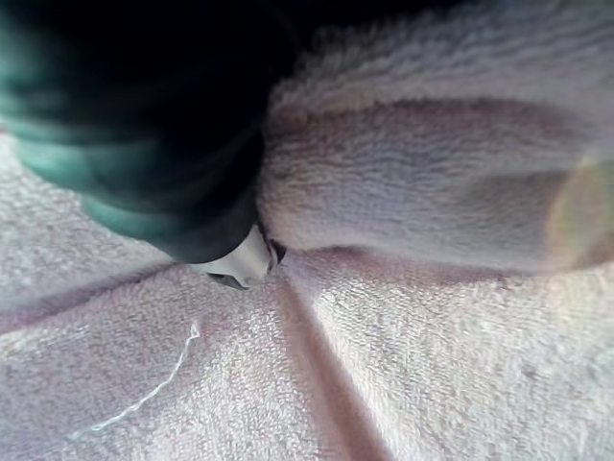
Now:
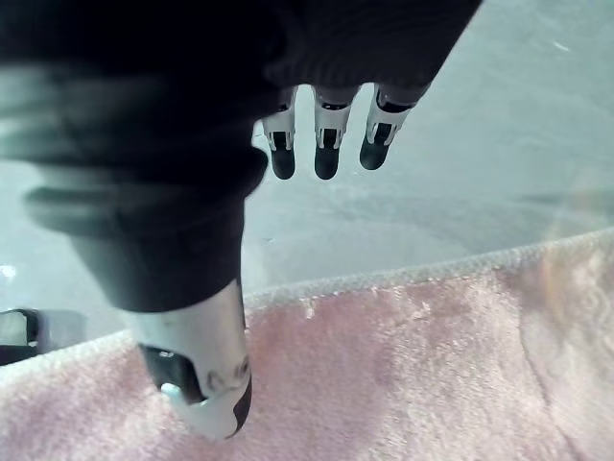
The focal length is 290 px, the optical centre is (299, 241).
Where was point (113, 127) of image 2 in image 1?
on the gripper
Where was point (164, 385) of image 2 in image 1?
on the gripper
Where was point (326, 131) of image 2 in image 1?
moved
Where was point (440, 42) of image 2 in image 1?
on the gripper
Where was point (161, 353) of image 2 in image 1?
on the gripper
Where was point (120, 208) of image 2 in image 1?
on the gripper
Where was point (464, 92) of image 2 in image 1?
out of view
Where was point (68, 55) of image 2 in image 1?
on the gripper
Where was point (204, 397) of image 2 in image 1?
on the gripper
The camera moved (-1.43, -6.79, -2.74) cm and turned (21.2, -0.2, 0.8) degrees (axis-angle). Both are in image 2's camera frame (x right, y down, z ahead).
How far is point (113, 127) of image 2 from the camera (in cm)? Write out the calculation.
Match in image 1: it moves with the camera, so can't triangulate
Estimated depth ~ 4.4 cm
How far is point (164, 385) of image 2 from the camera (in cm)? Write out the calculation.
Match in image 1: it moves with the camera, so can't triangulate
Estimated depth ~ 8.2 cm
